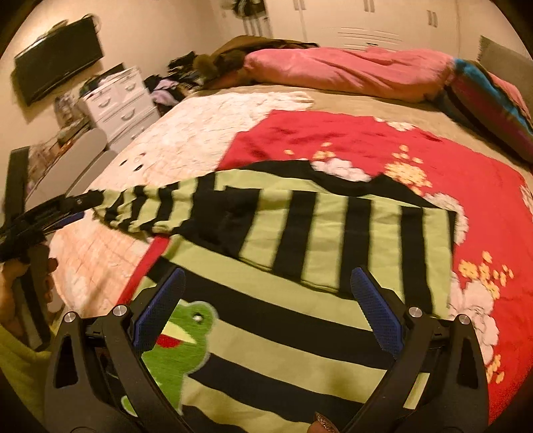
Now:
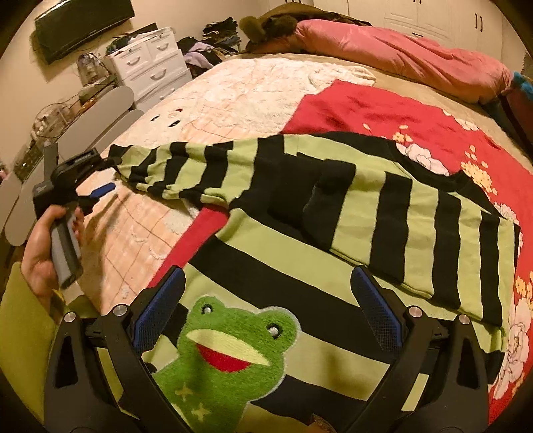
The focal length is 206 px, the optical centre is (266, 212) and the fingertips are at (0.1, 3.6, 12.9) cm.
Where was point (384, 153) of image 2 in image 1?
[297, 173]
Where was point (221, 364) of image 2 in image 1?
[162, 342]
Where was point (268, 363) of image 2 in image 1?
[195, 342]
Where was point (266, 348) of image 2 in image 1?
[192, 330]
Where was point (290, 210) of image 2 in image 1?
[210, 232]
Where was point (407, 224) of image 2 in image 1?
[310, 231]
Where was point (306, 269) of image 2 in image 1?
[225, 275]
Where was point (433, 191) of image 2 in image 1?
[340, 199]
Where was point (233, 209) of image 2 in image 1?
[173, 235]
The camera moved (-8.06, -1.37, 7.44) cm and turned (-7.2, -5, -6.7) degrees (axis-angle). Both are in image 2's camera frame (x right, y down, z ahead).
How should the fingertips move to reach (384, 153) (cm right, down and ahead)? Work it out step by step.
Match in image 1: (297, 173)
Lens distortion: too large to triangulate
Depth: about 25.9 cm
Right of the camera: about 17.6 cm
Down from the camera: about -8.8 cm
Offset = (right, down, depth) - fingertips = (17.6, -8.8, 25.9) - (0.1, 3.6, 12.9) = (17.5, -12.4, 13.0) cm
Between the fingers? no
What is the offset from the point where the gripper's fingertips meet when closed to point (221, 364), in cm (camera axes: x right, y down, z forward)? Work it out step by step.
Match in image 1: (162, 342)
Lens distortion: large, but it mostly cancels out here
Without the rotation = (162, 342) rotated by (7.2, 5, 6.7) degrees = (178, 294)
Parallax in y = 294 - 364 = -70 px
Pixels from centre = 294 - 212 = 82 px
Depth = (focal length * move down - pixels from centre * move ahead) / parallax = (206 * (-1.37) - 82 * 7.44) / (-70) = (-282.22 - 610.08) / (-70) = -892.3 / (-70) = 12.7 cm
Right of the camera: about -3.6 cm
Down from the camera: about 12.0 cm
Offset = (right, down, depth) - fingertips = (-3.6, 12.0, 12.7) - (0.1, 3.6, 12.9) = (-3.7, 8.4, -0.2) cm
Between the fingers? no
